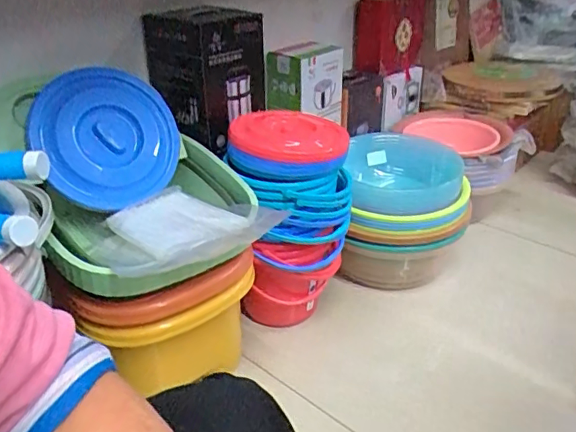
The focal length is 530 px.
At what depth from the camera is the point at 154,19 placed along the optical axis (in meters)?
1.026

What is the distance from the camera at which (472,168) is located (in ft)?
4.580

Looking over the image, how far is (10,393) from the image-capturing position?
29.7 centimetres

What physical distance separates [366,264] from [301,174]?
1.272 feet

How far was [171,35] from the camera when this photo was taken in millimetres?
1017

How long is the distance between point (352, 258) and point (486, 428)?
1.460 ft

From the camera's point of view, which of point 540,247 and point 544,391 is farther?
point 540,247

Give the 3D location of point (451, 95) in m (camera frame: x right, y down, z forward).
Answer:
(0.531, -0.389, 1.706)

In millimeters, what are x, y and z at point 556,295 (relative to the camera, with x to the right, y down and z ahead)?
(654, 192, 1281)

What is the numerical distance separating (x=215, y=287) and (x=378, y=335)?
0.499m

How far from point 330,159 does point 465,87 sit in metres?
0.948

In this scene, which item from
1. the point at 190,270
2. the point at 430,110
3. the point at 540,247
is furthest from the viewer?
the point at 430,110

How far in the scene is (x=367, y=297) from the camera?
1.260 meters

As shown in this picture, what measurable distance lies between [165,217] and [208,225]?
10.1cm

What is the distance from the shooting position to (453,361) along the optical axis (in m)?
1.153

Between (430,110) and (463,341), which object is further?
(430,110)

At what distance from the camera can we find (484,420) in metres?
1.049

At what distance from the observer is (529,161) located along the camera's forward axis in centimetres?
192.0

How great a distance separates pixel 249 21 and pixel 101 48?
0.989 ft

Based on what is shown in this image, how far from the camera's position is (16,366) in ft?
0.969

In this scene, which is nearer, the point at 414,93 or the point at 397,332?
the point at 397,332

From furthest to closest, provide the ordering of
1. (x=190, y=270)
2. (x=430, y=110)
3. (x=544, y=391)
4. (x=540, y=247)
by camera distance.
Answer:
(x=430, y=110) > (x=540, y=247) > (x=544, y=391) > (x=190, y=270)

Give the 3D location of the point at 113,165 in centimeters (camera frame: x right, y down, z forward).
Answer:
(-31.1, -8.9, 93.9)
